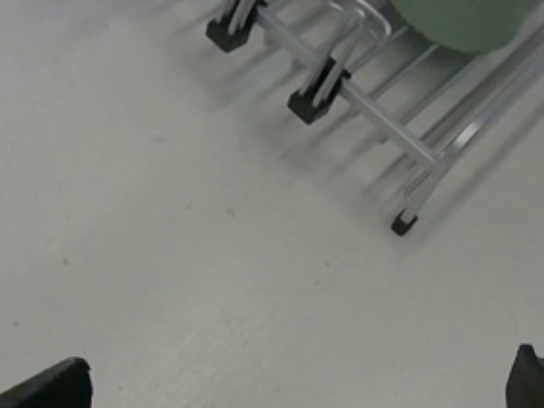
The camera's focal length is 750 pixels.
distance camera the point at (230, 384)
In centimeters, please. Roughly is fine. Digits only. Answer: 41
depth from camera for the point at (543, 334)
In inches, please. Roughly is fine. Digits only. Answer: 19
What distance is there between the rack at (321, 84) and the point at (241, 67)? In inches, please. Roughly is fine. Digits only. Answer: 4
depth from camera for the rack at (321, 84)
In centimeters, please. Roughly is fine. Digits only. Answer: 44
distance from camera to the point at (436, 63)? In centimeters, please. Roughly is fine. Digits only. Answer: 57
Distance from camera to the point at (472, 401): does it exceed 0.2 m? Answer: Yes.
